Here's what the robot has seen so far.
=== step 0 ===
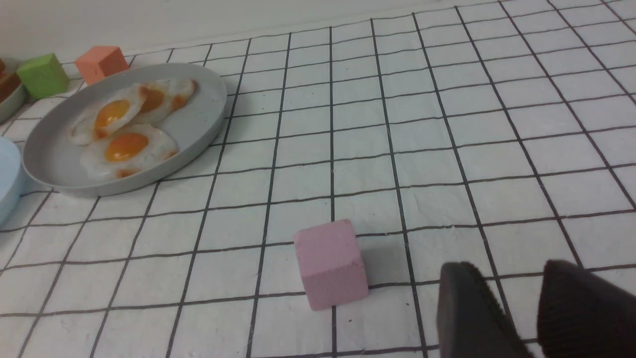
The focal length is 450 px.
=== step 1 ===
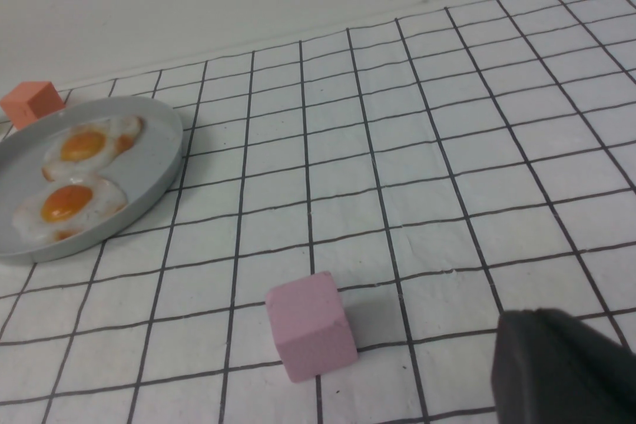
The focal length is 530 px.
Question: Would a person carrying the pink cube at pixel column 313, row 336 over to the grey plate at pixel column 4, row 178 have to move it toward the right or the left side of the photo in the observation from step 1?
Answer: left

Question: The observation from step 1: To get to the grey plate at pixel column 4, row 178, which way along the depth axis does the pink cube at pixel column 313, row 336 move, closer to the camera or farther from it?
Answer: farther

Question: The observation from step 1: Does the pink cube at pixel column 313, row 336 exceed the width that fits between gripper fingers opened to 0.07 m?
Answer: no

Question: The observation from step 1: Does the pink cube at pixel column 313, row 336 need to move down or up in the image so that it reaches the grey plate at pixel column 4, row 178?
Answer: up

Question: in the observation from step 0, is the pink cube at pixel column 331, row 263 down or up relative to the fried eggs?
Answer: down

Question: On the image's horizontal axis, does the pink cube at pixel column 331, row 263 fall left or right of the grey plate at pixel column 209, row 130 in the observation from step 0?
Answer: right

